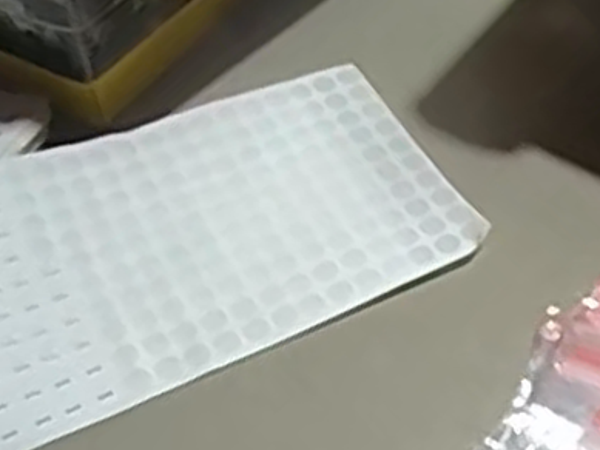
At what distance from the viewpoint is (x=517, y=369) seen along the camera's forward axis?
39.0cm

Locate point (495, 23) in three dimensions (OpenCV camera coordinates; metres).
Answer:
(0.094, -0.097, 0.533)

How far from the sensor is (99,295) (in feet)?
1.424

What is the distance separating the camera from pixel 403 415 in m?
0.382

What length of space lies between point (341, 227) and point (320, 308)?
4.2 cm

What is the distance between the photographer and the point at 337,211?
0.453 meters

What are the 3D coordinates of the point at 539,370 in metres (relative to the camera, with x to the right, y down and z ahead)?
(0.084, 0.051, 0.385)

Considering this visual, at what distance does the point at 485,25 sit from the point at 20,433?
0.292 m

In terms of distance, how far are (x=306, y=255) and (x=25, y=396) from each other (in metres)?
0.118

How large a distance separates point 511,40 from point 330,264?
0.524 ft

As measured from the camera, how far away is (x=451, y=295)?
415 mm

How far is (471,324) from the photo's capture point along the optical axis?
15.90 inches

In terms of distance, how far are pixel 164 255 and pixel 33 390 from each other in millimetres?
74

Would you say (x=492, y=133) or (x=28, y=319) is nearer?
(x=28, y=319)

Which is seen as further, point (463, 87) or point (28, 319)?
point (463, 87)

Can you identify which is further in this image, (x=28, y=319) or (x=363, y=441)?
(x=28, y=319)

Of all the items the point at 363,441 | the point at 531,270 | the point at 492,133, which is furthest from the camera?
the point at 492,133

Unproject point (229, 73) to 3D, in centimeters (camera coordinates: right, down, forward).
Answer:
(-3.3, -7.1, 52.1)

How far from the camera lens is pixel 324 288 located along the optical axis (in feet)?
1.397

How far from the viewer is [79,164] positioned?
1.548ft

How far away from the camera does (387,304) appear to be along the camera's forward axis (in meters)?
0.416

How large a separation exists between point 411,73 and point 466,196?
9.2 cm

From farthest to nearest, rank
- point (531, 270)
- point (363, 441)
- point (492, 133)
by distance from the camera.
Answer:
1. point (492, 133)
2. point (531, 270)
3. point (363, 441)
